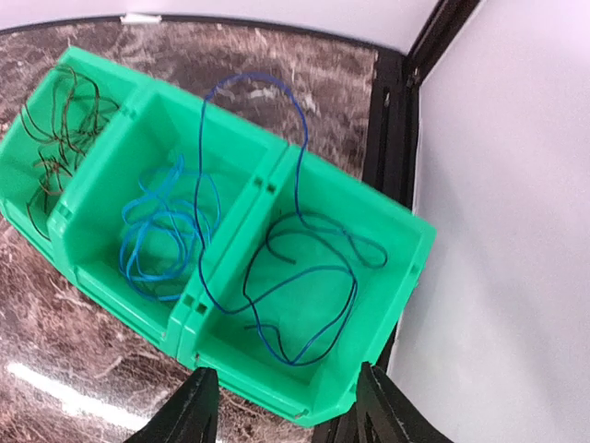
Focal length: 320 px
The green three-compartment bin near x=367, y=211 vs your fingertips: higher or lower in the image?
Higher.

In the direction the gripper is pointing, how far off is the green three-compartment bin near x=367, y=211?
0.136 metres.

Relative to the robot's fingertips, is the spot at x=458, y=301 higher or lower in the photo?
Higher.

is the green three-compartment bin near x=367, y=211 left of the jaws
Nope.

